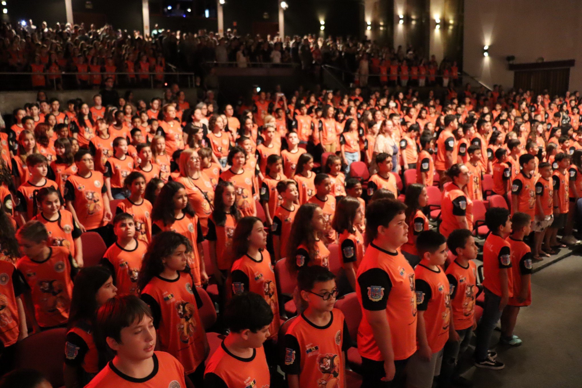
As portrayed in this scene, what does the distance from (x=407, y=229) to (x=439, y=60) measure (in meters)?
20.9

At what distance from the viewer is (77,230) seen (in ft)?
13.6

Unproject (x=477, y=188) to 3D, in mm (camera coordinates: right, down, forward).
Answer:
(2712, -85, 6652)

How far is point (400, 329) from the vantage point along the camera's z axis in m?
2.72

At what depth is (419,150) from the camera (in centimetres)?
920

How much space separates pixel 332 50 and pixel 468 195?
43.6 feet

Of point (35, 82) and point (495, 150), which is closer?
point (495, 150)

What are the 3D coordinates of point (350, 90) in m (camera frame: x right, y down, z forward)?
(2.07, -3.62, 15.99)

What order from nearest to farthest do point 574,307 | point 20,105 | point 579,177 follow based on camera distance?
1. point 574,307
2. point 579,177
3. point 20,105

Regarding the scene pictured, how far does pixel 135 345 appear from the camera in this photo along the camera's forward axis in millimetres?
1984

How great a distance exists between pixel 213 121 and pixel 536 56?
16241 mm

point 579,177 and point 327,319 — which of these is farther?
point 579,177

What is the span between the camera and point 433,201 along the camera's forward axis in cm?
658

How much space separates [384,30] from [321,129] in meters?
15.9

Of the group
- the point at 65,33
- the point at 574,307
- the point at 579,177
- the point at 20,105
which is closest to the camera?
the point at 574,307

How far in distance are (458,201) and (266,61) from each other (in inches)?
507

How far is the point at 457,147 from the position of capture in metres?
8.08

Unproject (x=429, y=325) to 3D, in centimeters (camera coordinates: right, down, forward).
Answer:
(92, 88, 305)

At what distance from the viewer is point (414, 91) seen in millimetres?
16484

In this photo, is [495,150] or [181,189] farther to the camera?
[495,150]

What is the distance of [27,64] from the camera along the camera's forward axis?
11867 mm

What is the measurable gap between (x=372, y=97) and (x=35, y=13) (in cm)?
1632

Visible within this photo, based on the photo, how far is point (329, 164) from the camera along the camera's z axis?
549cm
